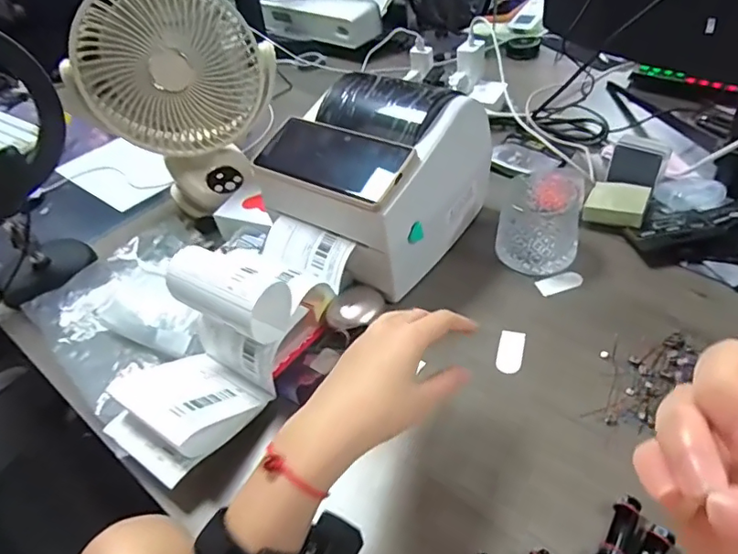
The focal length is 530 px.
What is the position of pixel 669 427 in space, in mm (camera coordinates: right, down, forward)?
(87, 43, 149)

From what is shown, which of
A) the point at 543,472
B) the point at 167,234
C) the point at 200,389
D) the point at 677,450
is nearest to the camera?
the point at 677,450

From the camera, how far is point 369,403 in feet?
1.101

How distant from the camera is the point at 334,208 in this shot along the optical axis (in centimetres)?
52.2

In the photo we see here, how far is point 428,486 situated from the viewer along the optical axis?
42.8 centimetres

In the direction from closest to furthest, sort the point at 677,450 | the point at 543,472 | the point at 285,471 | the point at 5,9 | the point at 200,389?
the point at 677,450, the point at 285,471, the point at 543,472, the point at 200,389, the point at 5,9

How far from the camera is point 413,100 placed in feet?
1.744

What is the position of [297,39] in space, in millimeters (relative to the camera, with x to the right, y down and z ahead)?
(-153, -516, 1171)

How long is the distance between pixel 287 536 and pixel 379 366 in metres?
0.111

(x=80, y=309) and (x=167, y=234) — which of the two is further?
(x=167, y=234)

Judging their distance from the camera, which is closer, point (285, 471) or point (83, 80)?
point (285, 471)

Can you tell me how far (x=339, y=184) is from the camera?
20.42 inches

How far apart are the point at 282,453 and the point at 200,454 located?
16.5cm

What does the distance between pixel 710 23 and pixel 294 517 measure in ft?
2.304

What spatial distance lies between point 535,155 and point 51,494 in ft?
4.423

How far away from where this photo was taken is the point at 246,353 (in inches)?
19.66

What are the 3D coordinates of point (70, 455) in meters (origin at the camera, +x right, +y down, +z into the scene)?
(-0.723, 0.434, 1.374)

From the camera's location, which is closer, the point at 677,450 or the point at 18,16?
the point at 677,450

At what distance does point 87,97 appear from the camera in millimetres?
626

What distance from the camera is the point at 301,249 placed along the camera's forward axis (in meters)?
0.553

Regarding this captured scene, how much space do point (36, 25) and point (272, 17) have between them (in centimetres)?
50.7

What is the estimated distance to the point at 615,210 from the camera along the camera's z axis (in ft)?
1.927

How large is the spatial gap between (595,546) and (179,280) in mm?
382
